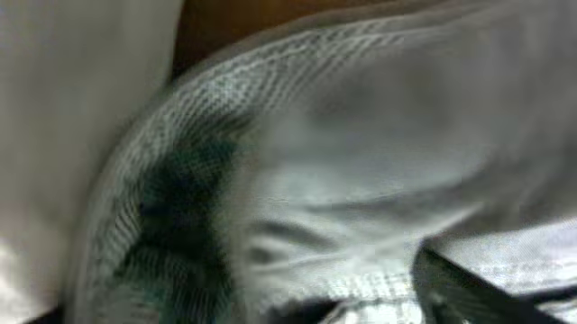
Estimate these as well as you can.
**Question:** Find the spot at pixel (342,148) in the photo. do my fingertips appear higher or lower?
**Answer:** The fingertips are lower in the photo.

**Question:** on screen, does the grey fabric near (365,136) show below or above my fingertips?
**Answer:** The grey fabric near (365,136) appears above the fingertips in the 2D image.

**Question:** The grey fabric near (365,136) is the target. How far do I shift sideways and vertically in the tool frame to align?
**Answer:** It's 1.0 in to the right and 1.5 in up.

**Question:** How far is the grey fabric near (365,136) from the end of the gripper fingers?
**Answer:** The grey fabric near (365,136) is 1.9 in away.

